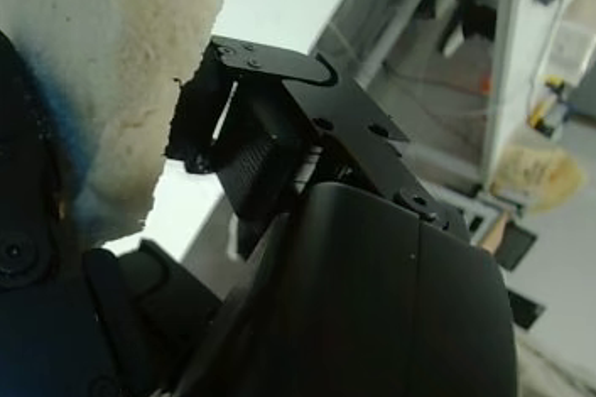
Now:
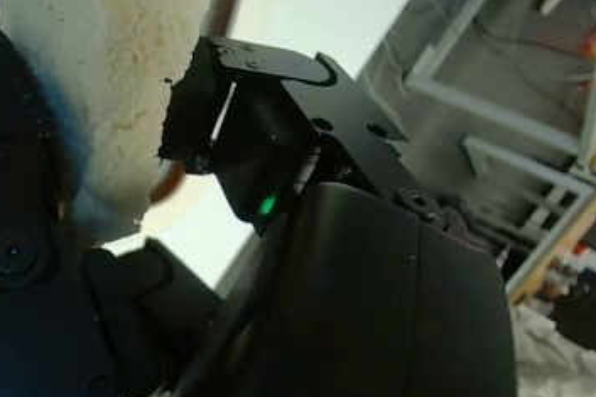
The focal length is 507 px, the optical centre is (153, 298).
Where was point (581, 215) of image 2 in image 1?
[488, 236]
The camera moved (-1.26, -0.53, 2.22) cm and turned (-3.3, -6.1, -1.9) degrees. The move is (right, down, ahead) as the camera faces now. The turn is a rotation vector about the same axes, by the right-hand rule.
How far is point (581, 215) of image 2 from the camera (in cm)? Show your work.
In image 1: (488, 236)
Lens distortion: small
Corrected for the turn = (488, 236) rotated by (3.3, 6.1, 1.9) degrees = (578, 213)
Disparity in x = 578 - 581 = -3 px, too small to triangulate
Depth: about 293.0 cm
